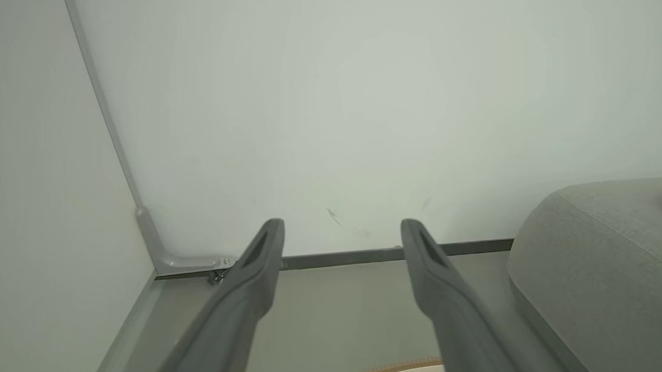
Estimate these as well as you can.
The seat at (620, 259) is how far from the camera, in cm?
About 40.8 cm.
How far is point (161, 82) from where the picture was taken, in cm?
About 68.6 cm.
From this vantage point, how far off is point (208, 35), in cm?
About 65.4 cm.
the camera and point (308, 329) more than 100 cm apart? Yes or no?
No.
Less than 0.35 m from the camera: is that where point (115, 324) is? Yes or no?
No.
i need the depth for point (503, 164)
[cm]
About 79.5 cm.
